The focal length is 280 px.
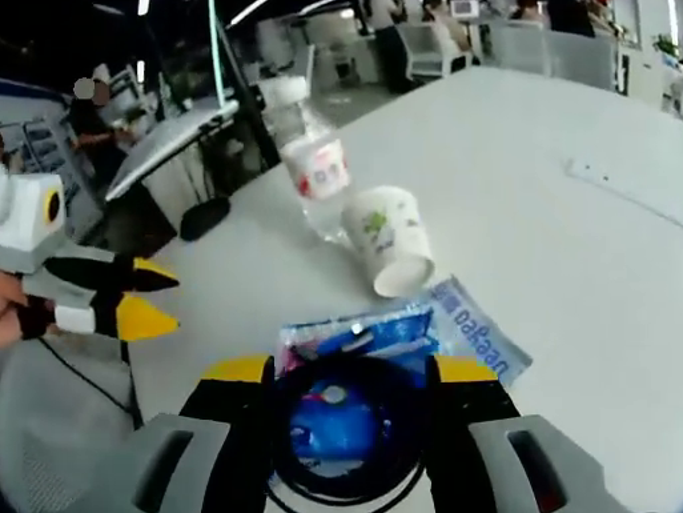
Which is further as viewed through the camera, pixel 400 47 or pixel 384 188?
pixel 400 47

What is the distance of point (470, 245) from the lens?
25.6 centimetres

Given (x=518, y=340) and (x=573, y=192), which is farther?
(x=573, y=192)

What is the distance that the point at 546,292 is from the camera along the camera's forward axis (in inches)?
7.68

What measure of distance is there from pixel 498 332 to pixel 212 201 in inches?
17.61

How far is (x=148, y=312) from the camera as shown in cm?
16.2

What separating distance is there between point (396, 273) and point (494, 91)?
62.6cm

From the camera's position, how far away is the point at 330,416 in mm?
169

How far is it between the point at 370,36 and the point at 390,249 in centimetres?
396.0

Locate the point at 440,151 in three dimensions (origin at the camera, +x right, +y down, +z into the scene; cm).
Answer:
(15.2, -15.9, 39.4)

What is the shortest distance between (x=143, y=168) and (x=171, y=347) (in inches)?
10.49

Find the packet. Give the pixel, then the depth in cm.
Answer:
(477, 325), 17.8 cm

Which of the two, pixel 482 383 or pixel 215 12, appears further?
pixel 215 12

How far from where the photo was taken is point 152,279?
0.21m

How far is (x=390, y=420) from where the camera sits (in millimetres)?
157

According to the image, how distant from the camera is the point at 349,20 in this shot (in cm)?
307.4

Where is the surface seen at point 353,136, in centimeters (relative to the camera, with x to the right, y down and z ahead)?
(2.4, -23.2, 51.3)

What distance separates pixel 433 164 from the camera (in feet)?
1.22
